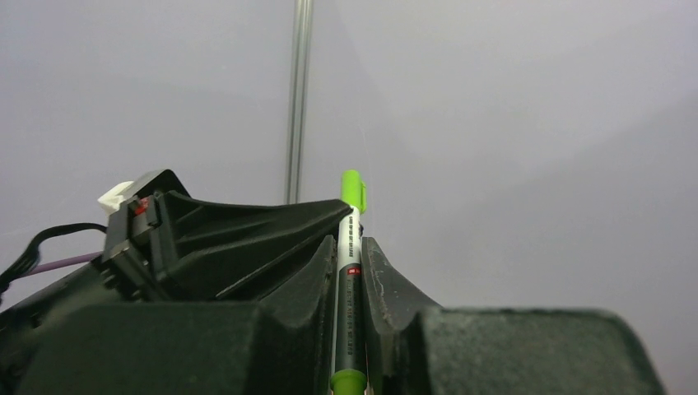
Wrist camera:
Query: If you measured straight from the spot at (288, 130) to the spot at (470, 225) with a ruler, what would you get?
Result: Straight line: 19.0 inches.
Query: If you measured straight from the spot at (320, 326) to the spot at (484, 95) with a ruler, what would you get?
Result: Straight line: 27.3 inches.
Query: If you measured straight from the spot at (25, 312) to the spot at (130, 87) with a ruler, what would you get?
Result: Straight line: 19.2 inches.
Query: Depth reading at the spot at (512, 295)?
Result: Estimated at 27.4 inches.
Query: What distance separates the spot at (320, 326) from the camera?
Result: 2.9 inches from the camera.
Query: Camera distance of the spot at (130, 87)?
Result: Approximately 21.3 inches.
